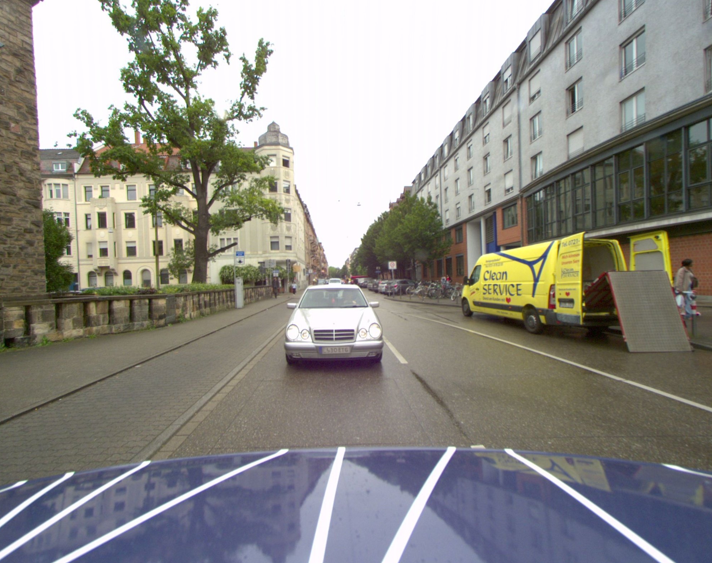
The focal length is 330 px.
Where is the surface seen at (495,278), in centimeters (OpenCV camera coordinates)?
(458, -10, 1093)

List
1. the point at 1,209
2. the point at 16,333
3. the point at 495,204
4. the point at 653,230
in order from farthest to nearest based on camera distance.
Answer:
the point at 495,204 → the point at 653,230 → the point at 1,209 → the point at 16,333

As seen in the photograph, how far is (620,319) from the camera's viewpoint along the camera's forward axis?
6.74 metres

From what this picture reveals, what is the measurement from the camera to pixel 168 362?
6.72 metres

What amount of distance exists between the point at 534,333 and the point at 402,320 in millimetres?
5111

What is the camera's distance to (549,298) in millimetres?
8203

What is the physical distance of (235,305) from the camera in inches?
716

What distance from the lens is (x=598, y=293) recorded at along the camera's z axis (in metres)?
7.45

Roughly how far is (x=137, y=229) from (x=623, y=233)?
155ft

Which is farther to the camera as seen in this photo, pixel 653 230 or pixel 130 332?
pixel 653 230

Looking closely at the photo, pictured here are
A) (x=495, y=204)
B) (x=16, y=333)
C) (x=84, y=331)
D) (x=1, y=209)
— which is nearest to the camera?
(x=16, y=333)

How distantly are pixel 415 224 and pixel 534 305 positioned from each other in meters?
27.7

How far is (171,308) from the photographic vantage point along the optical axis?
37.4 ft

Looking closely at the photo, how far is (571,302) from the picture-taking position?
24.5 feet

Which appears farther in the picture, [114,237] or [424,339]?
[114,237]

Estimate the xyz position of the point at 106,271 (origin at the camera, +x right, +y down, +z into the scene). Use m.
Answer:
(-31.83, -1.27, 40.15)

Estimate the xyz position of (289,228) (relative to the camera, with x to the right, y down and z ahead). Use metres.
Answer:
(-8.57, -6.76, 41.51)

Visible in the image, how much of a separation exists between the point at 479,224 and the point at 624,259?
28783 millimetres

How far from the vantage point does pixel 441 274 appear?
147 ft

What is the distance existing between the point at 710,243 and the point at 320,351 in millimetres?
16107

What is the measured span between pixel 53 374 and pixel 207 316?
8.80 metres

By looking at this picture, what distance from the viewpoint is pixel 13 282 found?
933 centimetres

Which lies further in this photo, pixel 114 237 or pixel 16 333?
pixel 114 237
